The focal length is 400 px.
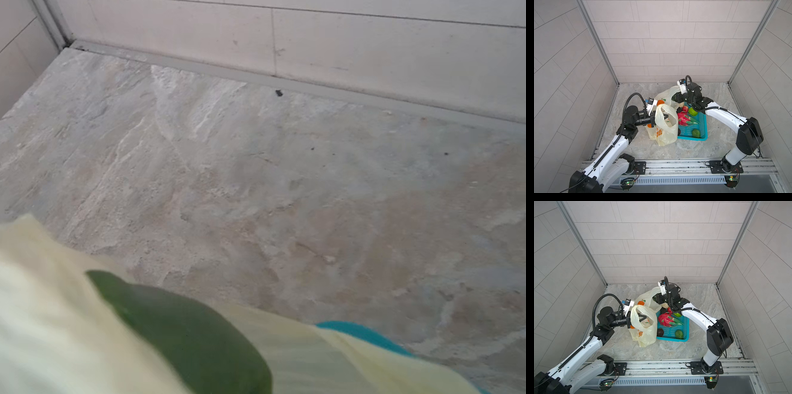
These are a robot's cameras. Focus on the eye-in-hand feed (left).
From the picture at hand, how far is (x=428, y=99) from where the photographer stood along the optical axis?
0.45 metres

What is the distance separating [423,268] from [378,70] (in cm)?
18.9

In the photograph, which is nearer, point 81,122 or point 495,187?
point 495,187

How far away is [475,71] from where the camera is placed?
0.41m

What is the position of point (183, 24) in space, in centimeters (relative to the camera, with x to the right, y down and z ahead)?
(-10.5, -20.9, 50.9)

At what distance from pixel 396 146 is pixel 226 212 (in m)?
0.17

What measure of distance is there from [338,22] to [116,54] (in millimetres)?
332

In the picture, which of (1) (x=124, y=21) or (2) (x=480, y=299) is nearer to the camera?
(2) (x=480, y=299)

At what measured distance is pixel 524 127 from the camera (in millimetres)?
426

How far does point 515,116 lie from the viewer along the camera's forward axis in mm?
431

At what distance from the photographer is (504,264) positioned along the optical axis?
364mm

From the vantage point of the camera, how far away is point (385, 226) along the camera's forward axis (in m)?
0.39

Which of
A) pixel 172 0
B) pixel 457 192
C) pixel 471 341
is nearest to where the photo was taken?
pixel 471 341

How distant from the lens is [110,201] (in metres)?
0.43

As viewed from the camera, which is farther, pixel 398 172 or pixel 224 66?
pixel 224 66

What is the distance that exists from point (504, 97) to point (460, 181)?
8.1 cm

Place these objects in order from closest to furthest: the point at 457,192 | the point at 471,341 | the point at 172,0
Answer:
the point at 471,341 → the point at 457,192 → the point at 172,0

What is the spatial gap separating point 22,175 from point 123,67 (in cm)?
20.8

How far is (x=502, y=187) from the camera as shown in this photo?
39.8 cm

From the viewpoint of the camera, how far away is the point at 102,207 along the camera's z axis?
0.43 metres

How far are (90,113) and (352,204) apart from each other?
1.154ft

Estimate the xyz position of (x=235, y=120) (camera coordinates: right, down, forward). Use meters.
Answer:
(-0.037, -0.081, 0.471)

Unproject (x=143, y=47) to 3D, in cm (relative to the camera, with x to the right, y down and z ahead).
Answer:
(-18.1, -21.0, 57.5)
